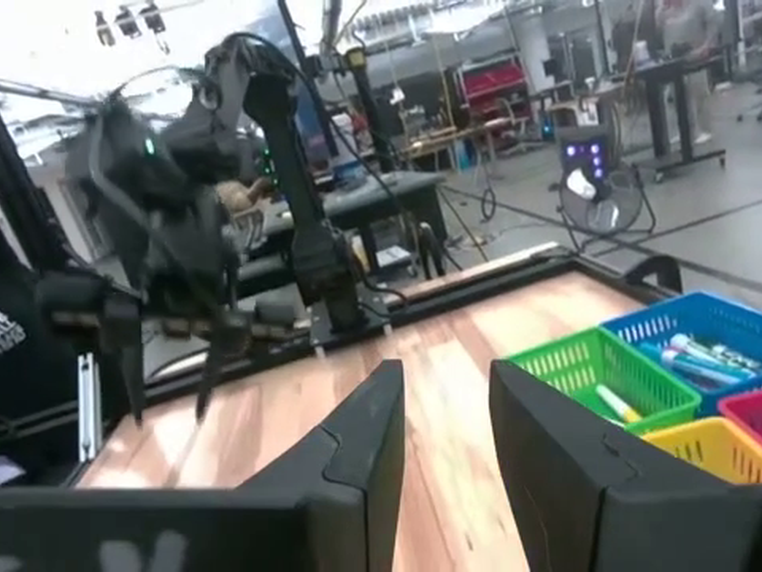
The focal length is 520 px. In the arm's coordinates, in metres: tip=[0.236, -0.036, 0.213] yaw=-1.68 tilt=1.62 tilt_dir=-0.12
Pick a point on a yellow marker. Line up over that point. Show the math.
Yellow marker: pixel (619, 405)
Spot straight below the gripper: below the image
Offset right in the image ≈ 0.137 m
Offset up in the image ≈ 0.291 m
Image right, in the arm's axes = (cos(yaw), sin(yaw)) = (cos(-1.68), sin(-1.68)) = (-0.109, -0.994)
Image up, in the arm's axes = (-sin(yaw), cos(yaw)) = (0.994, -0.109)
Move = offset right * image right + offset up * image up = 0.137 * (-0.109, -0.994) + 0.291 * (0.994, -0.109) = (0.274, -0.168) m
Goal = tip + move = (0.236, -0.036) + (0.274, -0.168) = (0.510, -0.204) m
Length of the move = sqrt(0.274^2 + (-0.168)^2) = 0.321 m
Lined up before the move (within 0.02 m)? 0.321 >= 0.02, so no
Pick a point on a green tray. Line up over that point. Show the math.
Green tray: pixel (588, 359)
Spot straight below the gripper: below the image
Offset right in the image ≈ 0.132 m
Offset up in the image ≈ 0.347 m
Image right, in the arm's axes = (cos(yaw), sin(yaw)) = (cos(-1.68), sin(-1.68)) = (-0.109, -0.994)
Image up, in the arm's axes = (-sin(yaw), cos(yaw)) = (0.994, -0.109)
Move = offset right * image right + offset up * image up = 0.132 * (-0.109, -0.994) + 0.347 * (0.994, -0.109) = (0.331, -0.169) m
Goal = tip + move = (0.236, -0.036) + (0.331, -0.169) = (0.567, -0.205) m
Length of the move = sqrt(0.331^2 + (-0.169)^2) = 0.372 m
Lined up before the move (within 0.02 m)? 0.372 >= 0.02, so no
